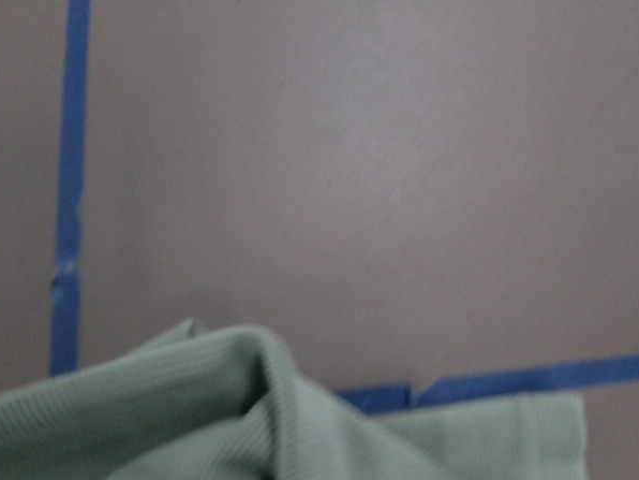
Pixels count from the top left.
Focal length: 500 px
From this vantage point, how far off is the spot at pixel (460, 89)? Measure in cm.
23.4 centimetres or so.
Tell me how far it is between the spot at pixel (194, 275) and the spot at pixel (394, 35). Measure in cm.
About 14.9 centimetres apart.
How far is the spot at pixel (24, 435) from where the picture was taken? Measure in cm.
Looks like 16.4 centimetres.
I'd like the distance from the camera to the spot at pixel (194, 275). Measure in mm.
The camera is 192 millimetres from the spot at pixel (194, 275).
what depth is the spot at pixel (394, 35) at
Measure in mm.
It's 240 millimetres away.
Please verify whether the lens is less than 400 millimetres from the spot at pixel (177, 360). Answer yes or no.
yes
